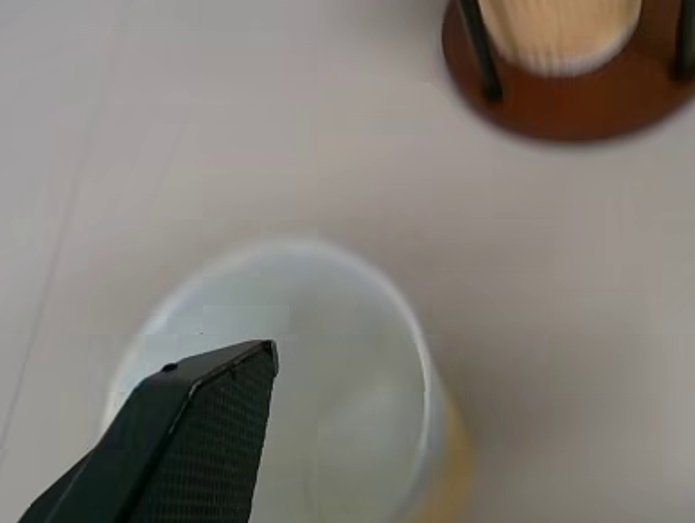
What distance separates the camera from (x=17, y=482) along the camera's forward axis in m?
0.280

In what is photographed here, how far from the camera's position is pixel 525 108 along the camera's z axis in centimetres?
24.8

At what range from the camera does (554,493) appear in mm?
201

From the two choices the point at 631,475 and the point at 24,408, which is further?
the point at 24,408

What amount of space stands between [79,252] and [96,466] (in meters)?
0.261

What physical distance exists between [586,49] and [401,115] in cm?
7.4

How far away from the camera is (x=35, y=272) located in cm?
31.7

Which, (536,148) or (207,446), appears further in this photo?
(536,148)

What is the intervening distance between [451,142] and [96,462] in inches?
8.42

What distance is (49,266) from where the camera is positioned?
31.5cm

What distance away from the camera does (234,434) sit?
0.088 m

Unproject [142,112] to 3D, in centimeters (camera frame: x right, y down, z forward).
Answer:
(-8.9, -6.5, 33.0)

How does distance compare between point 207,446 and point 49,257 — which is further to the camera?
point 49,257

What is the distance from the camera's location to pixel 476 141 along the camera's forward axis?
0.260 metres

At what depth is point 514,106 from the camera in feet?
0.818

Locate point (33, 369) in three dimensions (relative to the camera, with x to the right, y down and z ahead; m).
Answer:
(-0.126, 0.044, 0.298)

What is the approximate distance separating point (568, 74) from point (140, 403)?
0.210 meters

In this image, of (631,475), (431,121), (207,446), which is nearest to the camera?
(207,446)

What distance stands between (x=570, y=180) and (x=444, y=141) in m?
0.050

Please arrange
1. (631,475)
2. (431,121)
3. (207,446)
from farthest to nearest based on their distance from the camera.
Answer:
(431,121) → (631,475) → (207,446)

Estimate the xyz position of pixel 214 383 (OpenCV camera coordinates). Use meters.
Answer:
(-0.015, 0.014, 0.082)

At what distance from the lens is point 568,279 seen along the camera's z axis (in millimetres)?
227
